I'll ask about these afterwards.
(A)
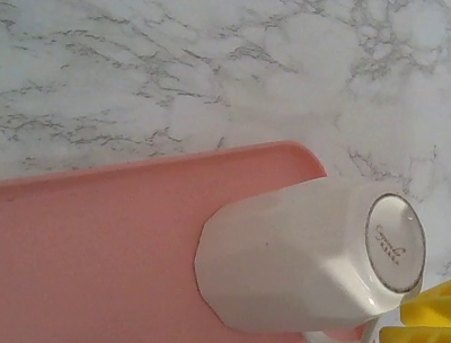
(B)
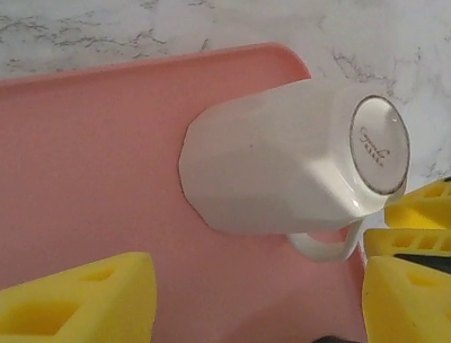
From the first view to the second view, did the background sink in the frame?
No.

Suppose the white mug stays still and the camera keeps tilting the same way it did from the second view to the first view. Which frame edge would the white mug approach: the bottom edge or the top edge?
The bottom edge.

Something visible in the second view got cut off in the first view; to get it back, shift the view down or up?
Down.

